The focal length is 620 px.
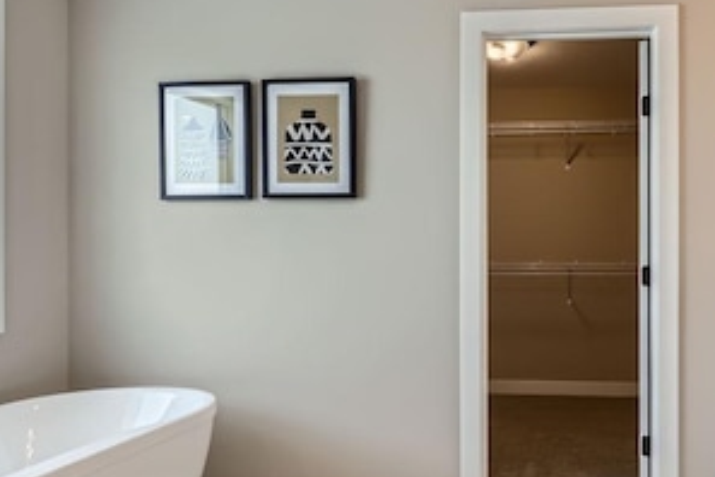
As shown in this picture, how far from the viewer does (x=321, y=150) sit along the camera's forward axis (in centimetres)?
266

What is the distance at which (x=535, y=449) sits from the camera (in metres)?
3.31

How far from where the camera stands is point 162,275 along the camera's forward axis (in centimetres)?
293

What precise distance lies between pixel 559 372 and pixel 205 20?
3.33 m

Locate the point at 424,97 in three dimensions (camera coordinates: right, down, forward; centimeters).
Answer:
(29, -57, 253)

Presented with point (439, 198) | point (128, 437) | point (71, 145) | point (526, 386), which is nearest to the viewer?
point (128, 437)

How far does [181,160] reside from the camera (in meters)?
2.88

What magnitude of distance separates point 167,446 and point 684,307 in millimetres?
1846

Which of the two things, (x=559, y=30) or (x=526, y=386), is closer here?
(x=559, y=30)

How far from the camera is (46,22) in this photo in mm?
2973

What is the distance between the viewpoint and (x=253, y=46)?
9.14ft

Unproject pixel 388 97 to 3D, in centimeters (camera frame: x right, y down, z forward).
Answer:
(15, -57, 258)

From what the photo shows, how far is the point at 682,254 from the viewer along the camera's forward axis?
217 centimetres

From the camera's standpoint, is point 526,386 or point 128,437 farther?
point 526,386

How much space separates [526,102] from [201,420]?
131 inches

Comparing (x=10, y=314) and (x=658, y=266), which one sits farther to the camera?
(x=10, y=314)

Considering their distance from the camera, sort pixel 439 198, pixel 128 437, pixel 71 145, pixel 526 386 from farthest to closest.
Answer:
pixel 526 386
pixel 71 145
pixel 439 198
pixel 128 437

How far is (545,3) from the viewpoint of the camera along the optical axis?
2.36 m

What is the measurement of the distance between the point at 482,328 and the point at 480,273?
223mm

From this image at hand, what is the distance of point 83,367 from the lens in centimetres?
305

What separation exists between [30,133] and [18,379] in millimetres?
971

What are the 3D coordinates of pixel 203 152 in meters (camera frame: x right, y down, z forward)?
(-0.59, -0.36, 2.85)

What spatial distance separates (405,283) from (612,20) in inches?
52.3
